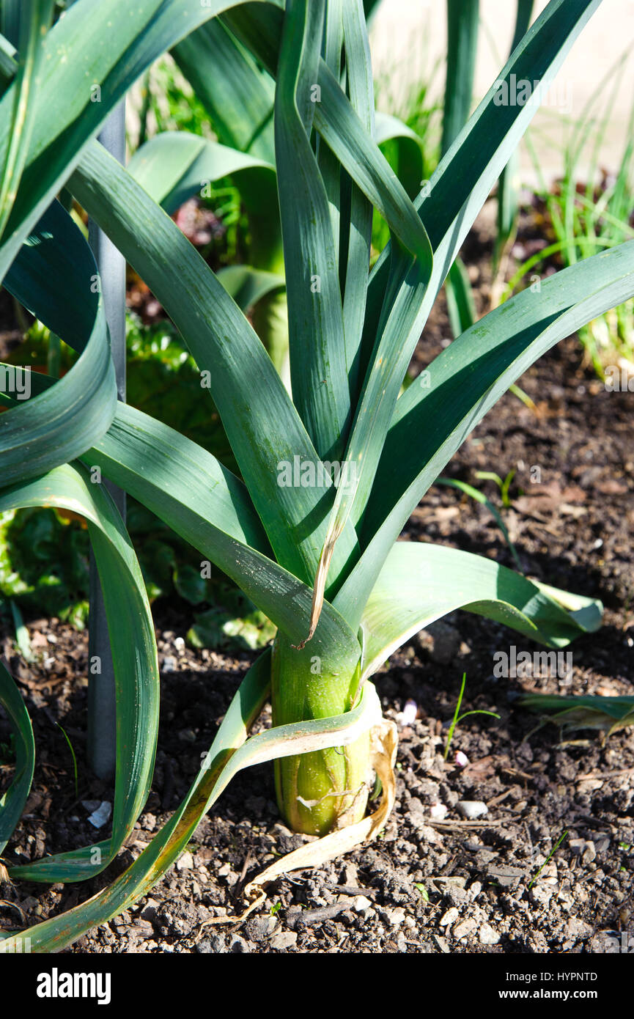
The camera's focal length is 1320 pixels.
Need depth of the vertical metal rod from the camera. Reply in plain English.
Around 85.8 centimeters.
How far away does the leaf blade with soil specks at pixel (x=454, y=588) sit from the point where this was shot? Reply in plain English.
Roughly 83.7 centimeters.
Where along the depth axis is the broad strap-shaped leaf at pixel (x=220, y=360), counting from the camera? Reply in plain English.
I'd estimate 72.9 centimeters.
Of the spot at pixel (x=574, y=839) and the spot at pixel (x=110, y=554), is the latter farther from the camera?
no
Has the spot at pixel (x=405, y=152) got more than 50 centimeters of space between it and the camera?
yes
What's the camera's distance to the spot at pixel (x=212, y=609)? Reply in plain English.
Depth: 106.4 centimeters.
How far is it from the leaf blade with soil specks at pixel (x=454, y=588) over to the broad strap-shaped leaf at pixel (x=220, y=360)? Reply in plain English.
It comes to 22.1 centimeters.
